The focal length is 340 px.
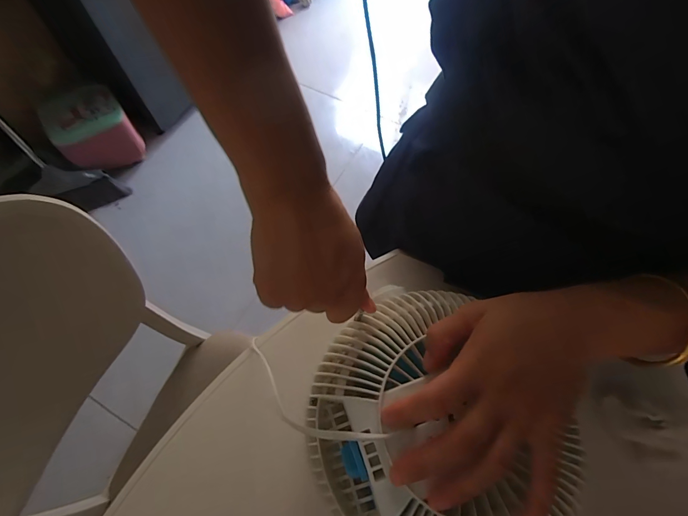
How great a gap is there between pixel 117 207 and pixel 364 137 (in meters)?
1.602

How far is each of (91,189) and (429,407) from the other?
148.6cm

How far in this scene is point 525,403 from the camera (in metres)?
0.205

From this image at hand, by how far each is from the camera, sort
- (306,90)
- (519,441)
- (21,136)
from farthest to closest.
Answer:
(306,90)
(21,136)
(519,441)

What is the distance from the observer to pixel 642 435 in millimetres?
324

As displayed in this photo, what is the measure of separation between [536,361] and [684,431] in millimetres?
233

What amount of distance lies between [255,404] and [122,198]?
1.283 m

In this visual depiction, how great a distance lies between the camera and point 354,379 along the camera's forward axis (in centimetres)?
24.9

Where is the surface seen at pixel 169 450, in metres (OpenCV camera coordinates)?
(-0.169, 0.185, 0.329)

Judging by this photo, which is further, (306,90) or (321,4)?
(321,4)

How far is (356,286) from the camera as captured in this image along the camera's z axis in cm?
22.9

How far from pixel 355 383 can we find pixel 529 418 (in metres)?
0.111

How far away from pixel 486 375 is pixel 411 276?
0.643 ft

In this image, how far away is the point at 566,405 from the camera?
20.5 cm

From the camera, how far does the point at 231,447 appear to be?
0.349 m

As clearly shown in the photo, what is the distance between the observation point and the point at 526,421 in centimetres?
20.2

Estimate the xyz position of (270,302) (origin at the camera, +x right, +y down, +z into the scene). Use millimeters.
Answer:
(-49, 30, 229)

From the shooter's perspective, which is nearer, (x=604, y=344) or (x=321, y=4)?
(x=604, y=344)

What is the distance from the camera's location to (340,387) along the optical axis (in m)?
0.252

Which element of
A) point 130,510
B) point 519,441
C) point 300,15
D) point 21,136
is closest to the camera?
point 519,441

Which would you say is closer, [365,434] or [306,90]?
[365,434]

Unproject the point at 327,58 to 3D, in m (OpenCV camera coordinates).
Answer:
(-0.095, -1.179, 2.015)

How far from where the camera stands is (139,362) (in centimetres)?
106.9
